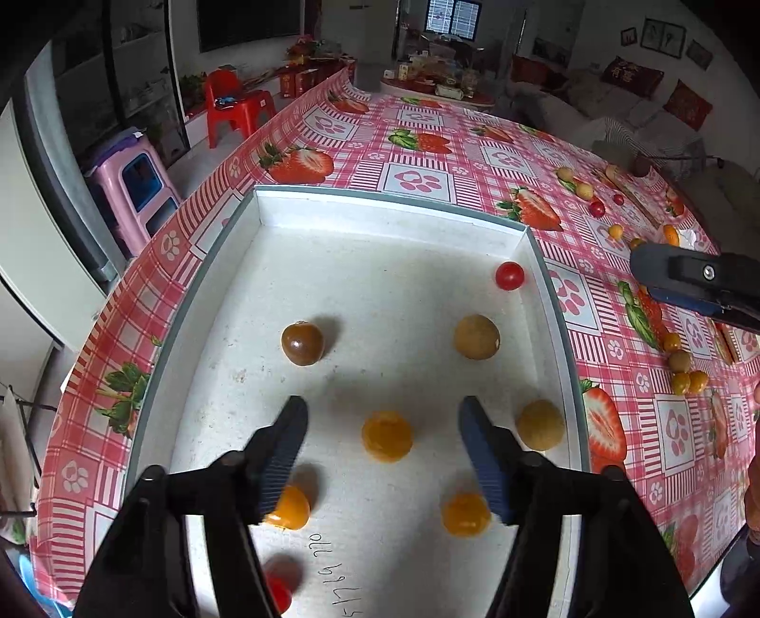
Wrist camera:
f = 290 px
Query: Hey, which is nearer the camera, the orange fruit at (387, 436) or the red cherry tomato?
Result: The orange fruit
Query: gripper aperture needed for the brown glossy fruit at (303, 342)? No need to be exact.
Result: 2 cm
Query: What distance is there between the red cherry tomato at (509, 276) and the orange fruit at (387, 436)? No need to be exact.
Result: 14 cm
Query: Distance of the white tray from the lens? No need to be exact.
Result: 16 cm
